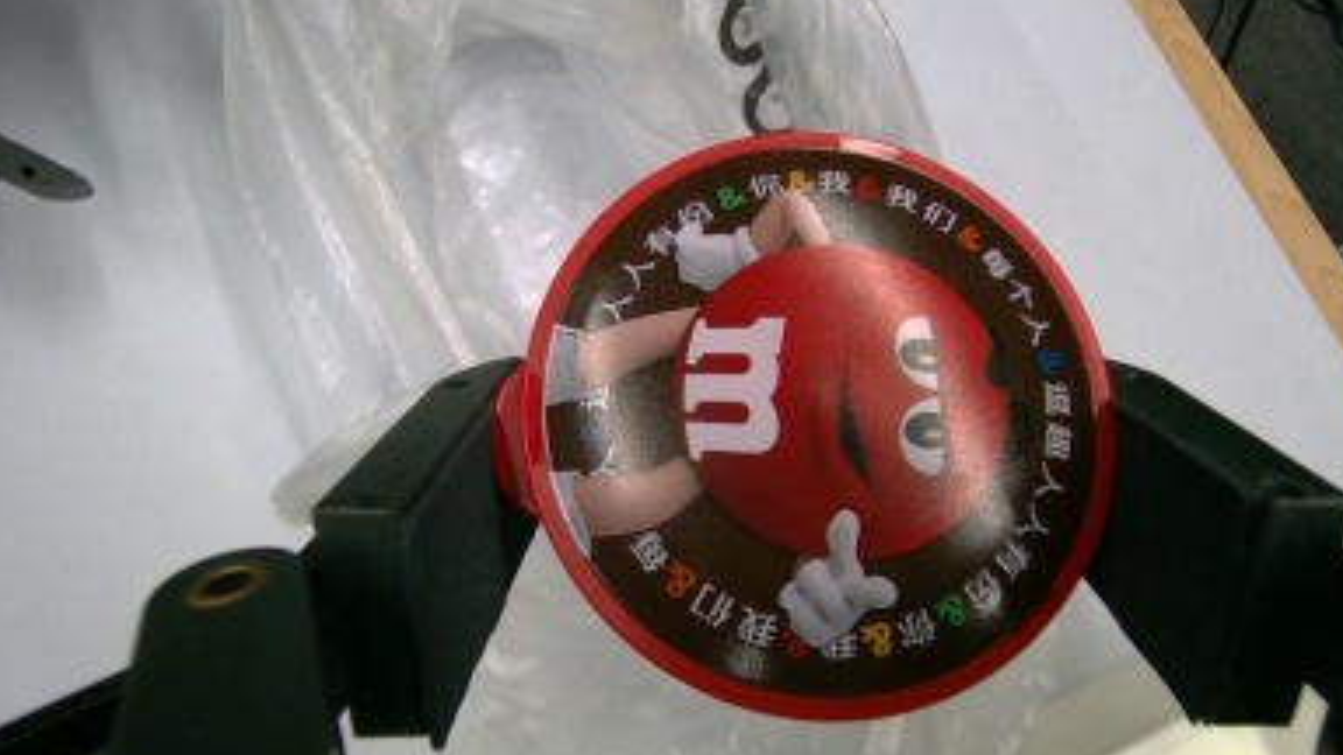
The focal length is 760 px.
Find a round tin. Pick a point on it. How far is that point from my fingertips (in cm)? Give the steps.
Where the fingertips would meet: pixel (786, 393), depth ≈ 11.2 cm
Round tin: pixel (820, 431), depth ≈ 8.1 cm
Forward = object depth − fingertip depth = 8.1 − 11.2 = -3.1 cm
Right of the fingertips ≈ 0.1 cm
Down from the fingertips ≈ 0.2 cm
Distance = √(forward² + right² + down²) = √((-3.1)² + 0.1² + 0.2²) = 3.1 cm
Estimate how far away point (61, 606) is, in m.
0.220
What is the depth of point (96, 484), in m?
0.230
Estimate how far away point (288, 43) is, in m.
0.219
